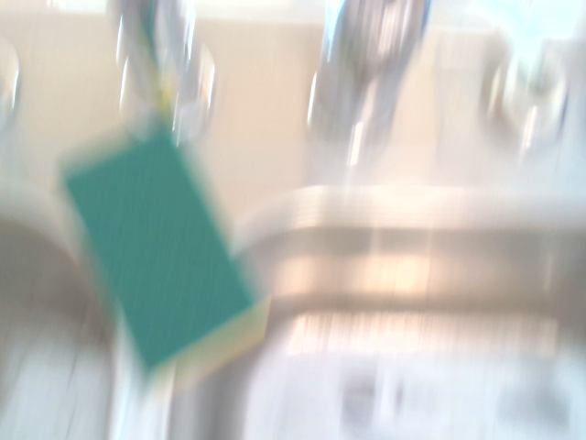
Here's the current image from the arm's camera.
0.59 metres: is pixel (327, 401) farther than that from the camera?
No
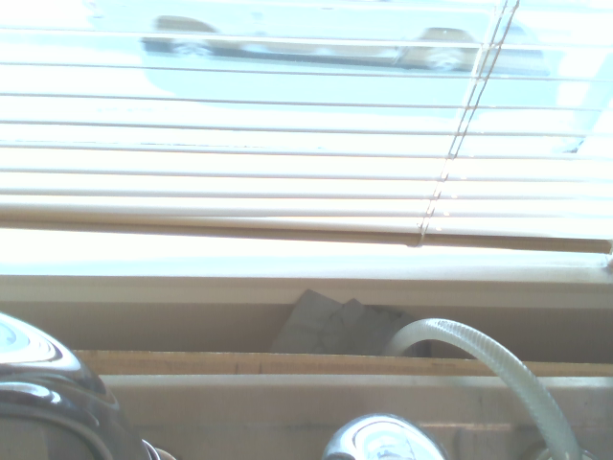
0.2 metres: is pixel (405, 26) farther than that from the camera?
Yes
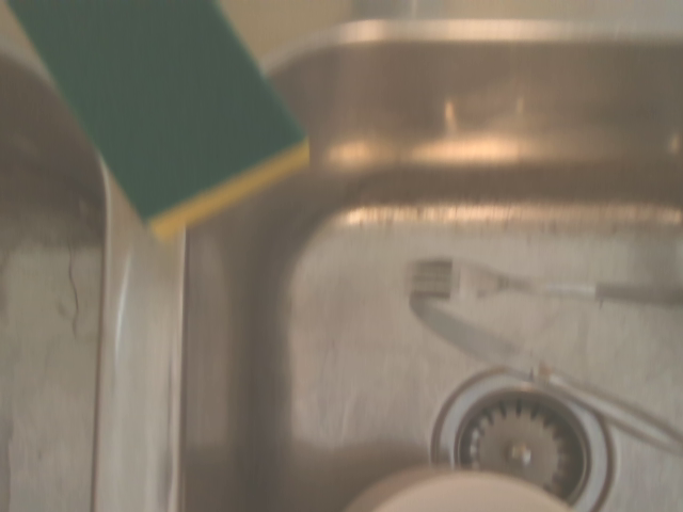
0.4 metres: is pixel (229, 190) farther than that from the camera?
No
